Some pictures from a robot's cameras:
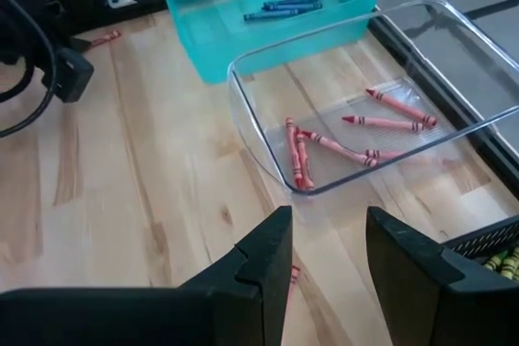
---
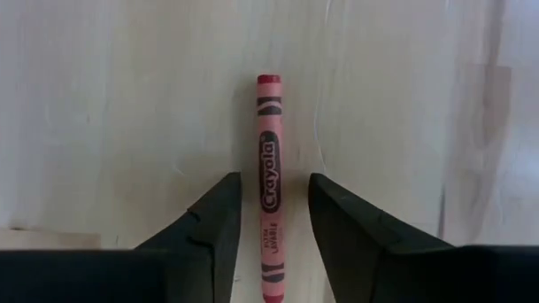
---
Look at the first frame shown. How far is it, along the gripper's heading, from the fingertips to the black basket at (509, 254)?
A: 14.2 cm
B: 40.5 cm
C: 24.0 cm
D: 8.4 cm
A
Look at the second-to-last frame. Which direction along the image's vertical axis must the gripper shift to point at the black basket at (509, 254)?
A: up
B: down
B
